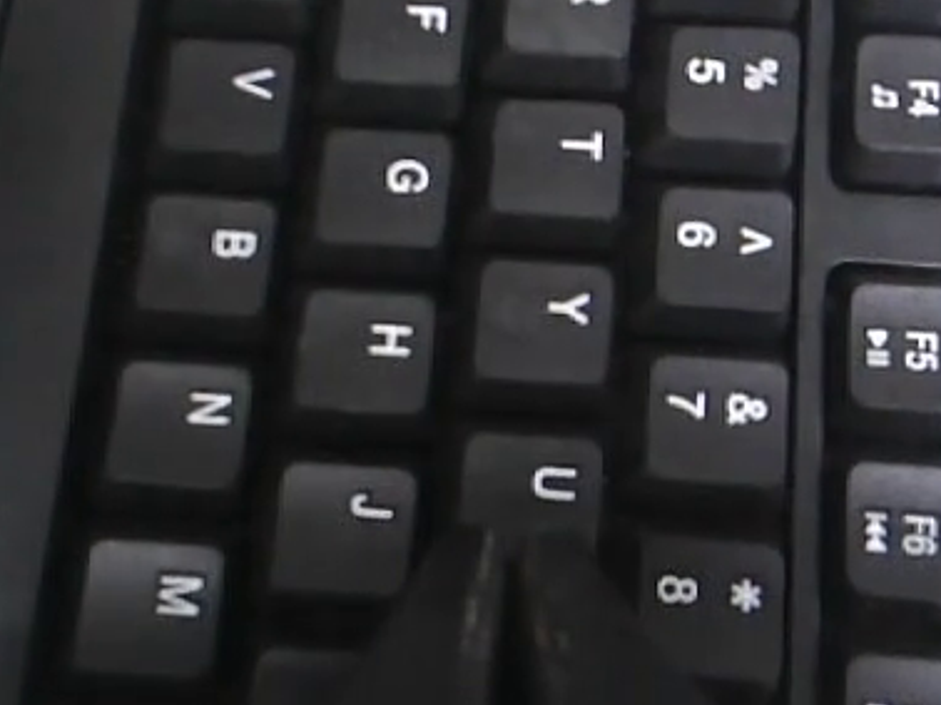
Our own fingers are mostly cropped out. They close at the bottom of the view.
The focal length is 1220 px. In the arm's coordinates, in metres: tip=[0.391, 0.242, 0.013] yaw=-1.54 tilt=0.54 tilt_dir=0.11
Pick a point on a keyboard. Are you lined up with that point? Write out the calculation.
Keyboard: at (349, 173)
Going straight down, the gripper lands at: (510, 678)
Error right in the image ≈ -0.019 m
Error up in the image ≈ 0.055 m
Image right, in the arm's axes = (cos(yaw), sin(yaw)) = (cos(-1.54), sin(-1.54)) = (0.031, -1.000)
Image up, in the arm's axes = (-sin(yaw), cos(yaw)) = (1.000, 0.031)
Move = error right × image right + error up × image up = -0.019 × (0.031, -1.000) + 0.055 × (1.000, 0.031) = (0.054, 0.021) m
New position = tip + move = (0.391, 0.242) + (0.054, 0.021) = (0.445, 0.263) m
Length of the move = √(0.054² + 0.021²) = 0.058 m
Lined up (within 0.02 m)? 0.058 ≥ 0.02, so no
